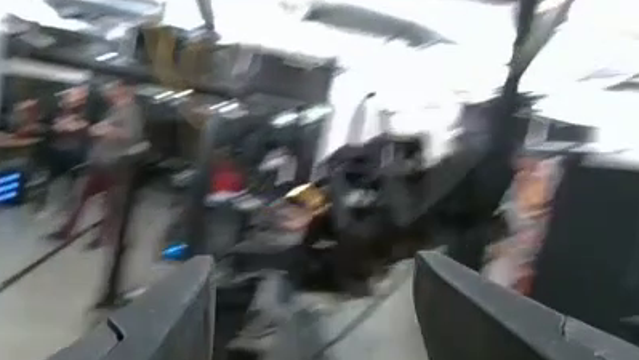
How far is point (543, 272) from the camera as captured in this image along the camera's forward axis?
3540 millimetres

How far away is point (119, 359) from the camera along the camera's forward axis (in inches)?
2.35

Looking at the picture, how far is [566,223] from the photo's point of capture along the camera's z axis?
3476 mm

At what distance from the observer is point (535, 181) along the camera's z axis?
380.4 cm

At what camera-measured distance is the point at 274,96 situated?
5533 mm

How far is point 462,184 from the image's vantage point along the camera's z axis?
1.526ft

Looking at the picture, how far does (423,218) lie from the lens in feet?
1.528

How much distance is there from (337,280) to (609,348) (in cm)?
48.6

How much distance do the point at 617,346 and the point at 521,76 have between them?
0.764 meters

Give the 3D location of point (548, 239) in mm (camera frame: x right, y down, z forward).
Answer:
(1492, 389, 3575)

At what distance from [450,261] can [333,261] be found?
0.446 m

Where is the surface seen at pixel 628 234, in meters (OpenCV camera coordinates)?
(1.679, 0.298, 3.011)

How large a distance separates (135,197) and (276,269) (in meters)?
0.723

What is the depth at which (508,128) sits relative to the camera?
30.58 inches

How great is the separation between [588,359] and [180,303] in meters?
0.055

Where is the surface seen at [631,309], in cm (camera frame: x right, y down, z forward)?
(161.4, 67.6, 286.5)

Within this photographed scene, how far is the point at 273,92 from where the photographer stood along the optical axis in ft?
18.148
